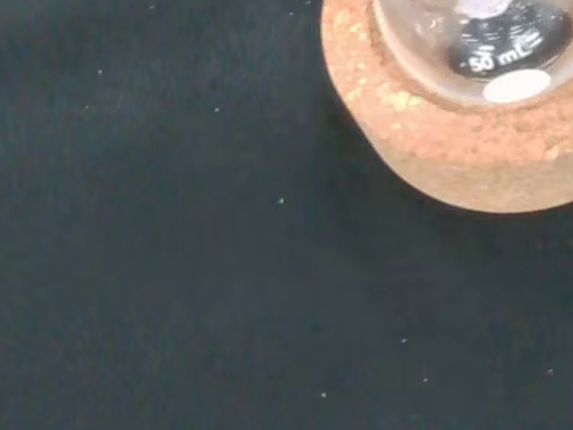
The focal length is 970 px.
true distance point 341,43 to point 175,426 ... 10 centimeters.
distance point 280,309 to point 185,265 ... 3 centimeters.
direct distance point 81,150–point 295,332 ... 8 centimeters.
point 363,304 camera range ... 22 centimeters.
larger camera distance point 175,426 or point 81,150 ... Point 81,150.
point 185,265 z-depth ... 24 centimeters.
